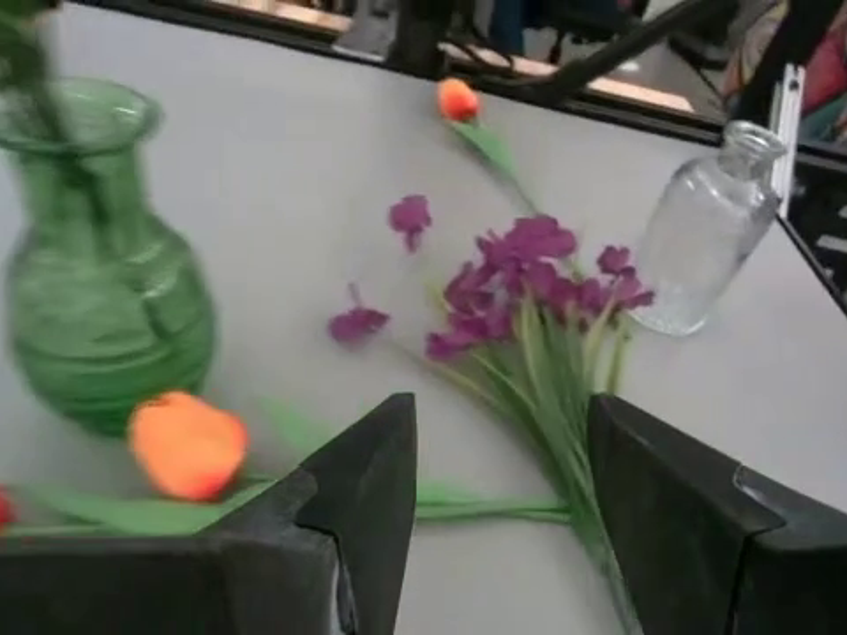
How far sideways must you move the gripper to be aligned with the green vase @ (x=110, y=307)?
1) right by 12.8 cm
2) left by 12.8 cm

2)

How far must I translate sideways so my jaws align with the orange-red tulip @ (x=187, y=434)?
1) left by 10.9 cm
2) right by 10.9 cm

1)

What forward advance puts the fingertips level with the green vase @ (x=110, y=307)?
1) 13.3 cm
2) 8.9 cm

2)

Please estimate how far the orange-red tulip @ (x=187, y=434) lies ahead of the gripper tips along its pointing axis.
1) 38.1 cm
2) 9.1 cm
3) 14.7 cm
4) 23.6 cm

2)

